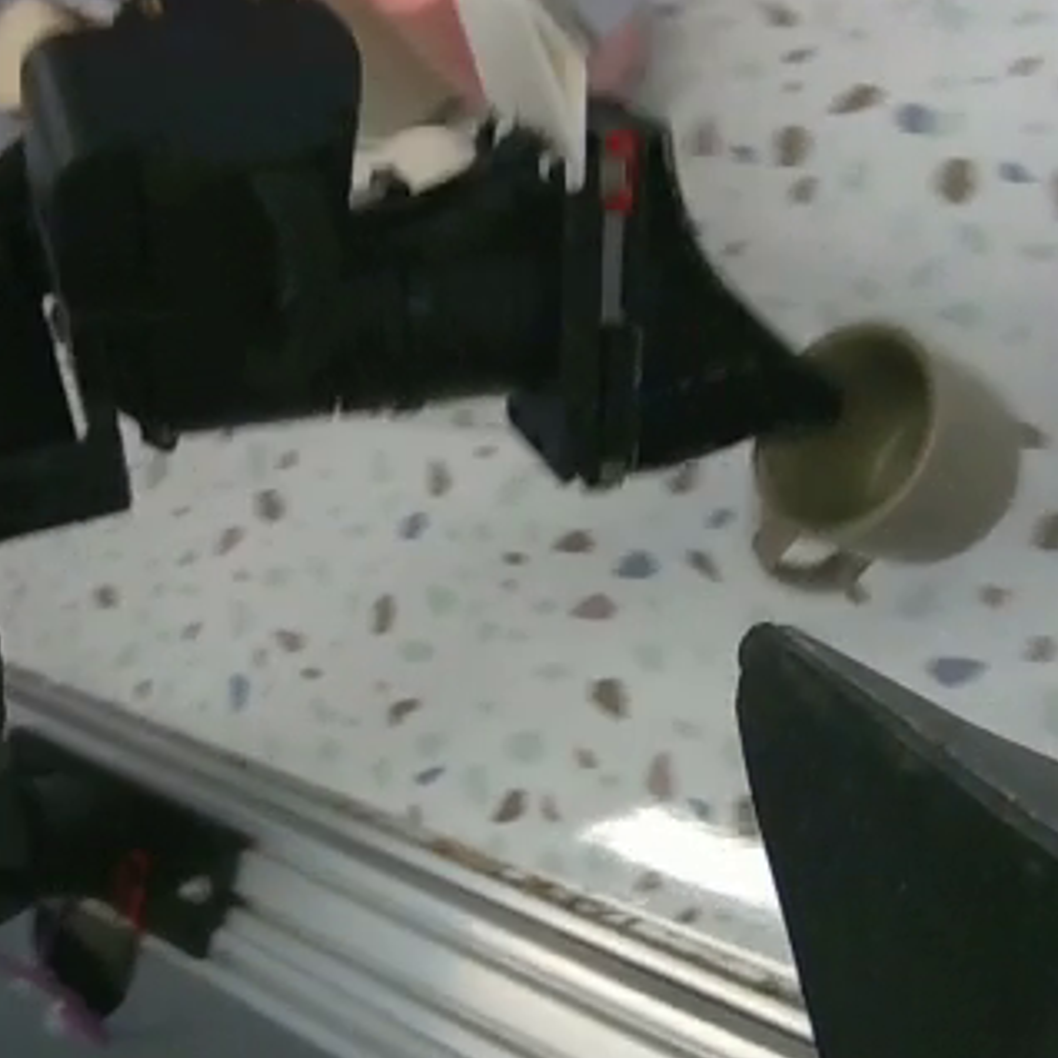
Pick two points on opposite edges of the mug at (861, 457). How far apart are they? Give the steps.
True span ≈ 7.4 cm
Edges: (756, 457), (1019, 457)
Apparent span = 1019 - 756 = 263 px
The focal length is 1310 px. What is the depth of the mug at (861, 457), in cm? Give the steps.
Depth = focal length * true span / apparent span = 1310 * 7.4 / 263 = 36.9 cm
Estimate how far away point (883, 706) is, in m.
0.112
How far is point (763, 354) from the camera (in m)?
0.377
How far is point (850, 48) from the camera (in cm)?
53.3
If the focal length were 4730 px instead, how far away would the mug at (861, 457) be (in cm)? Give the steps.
Depth = focal length * true span / apparent span = 4730 * 7.4 / 263 = 133.1 cm
